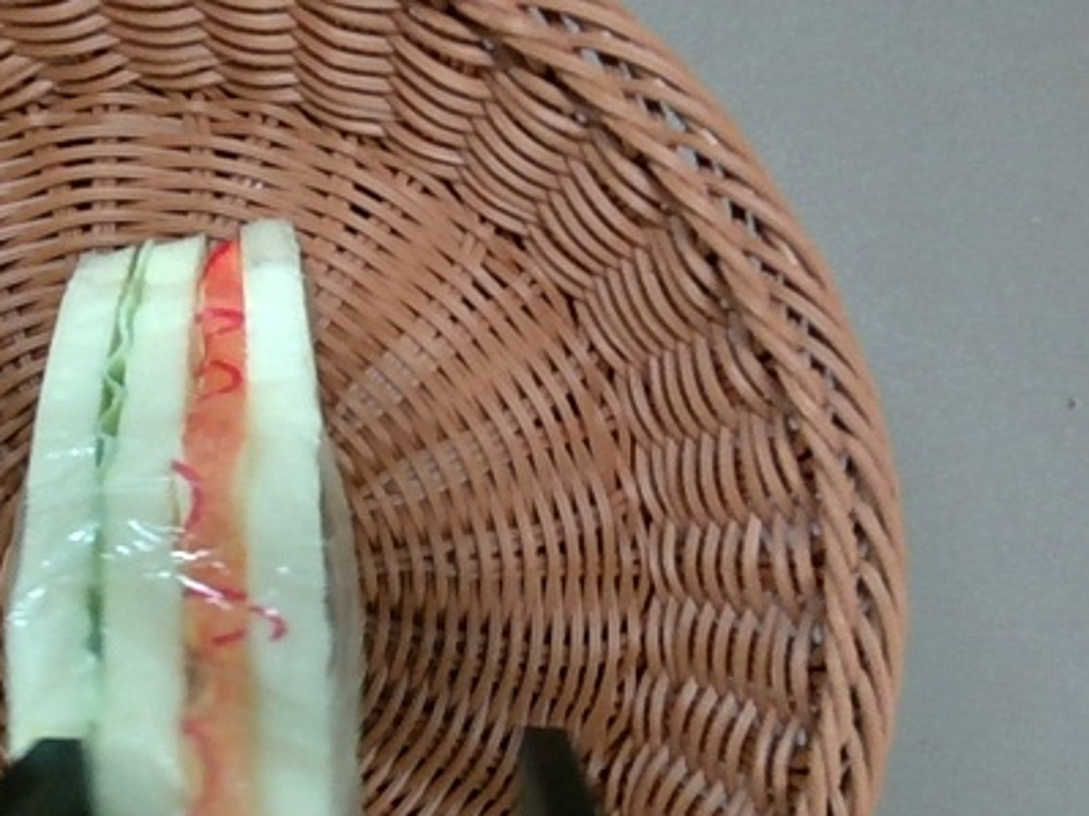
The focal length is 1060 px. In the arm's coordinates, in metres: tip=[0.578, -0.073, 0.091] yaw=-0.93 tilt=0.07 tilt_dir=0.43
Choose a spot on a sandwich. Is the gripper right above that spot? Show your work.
Sandwich: pixel (192, 664)
Spot straight below the gripper: (308, 767)
Error right in the picture ≈ -0.017 m
Error up in the picture ≈ 0.018 m
Picture right, in the arm's axes = (cos(yaw), sin(yaw)) = (cos(-0.93), sin(-0.93)) = (0.598, -0.802)
Picture up, in the arm's axes = (-sin(yaw), cos(yaw)) = (0.802, 0.598)
Move = error right × picture right + error up × picture up = -0.017 × (0.598, -0.802) + 0.018 × (0.802, 0.598) = (0.004, 0.024) m
Target = tip + move = (0.578, -0.073) + (0.004, 0.024) = (0.582, -0.049) m
Length of the move = √(0.004² + 0.024²) = 0.024 m
Lined up (within 0.02 m)? 0.024 ≥ 0.02, so no
